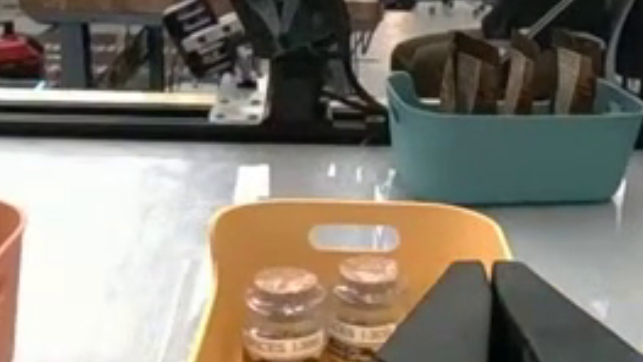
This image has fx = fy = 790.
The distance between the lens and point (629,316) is 18.4 in.
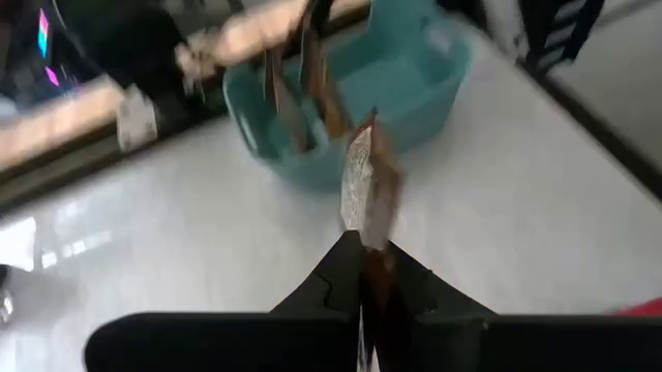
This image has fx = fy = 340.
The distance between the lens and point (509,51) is 14.6 in.
